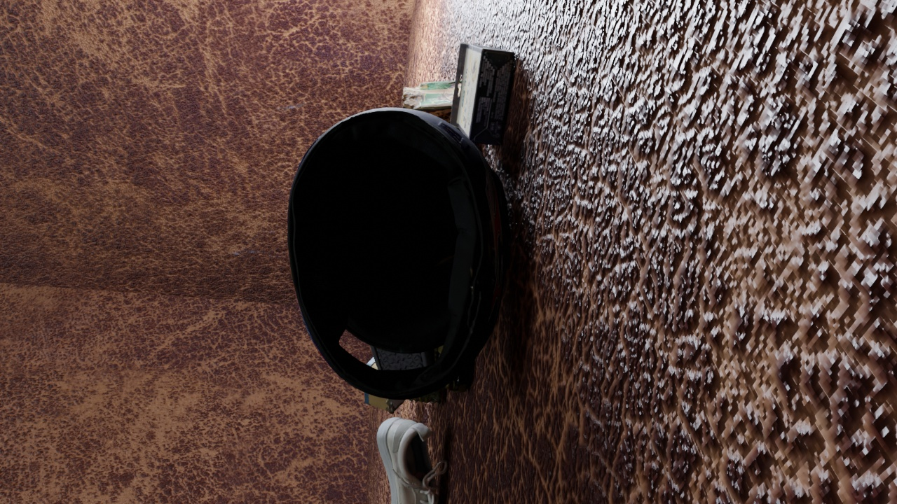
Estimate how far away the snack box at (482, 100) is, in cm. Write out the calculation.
Endpoints: (488, 48), (474, 142)
Physical size ≈ 12.3 cm
Size in the image = √((488 − 474)² + (142 − 48)²) = 95 px
Focal length ≈ 640 px
Distance = focal length × physical size ÷ size in the image = 640 × 12.3 ÷ 95 = 82.9 cm
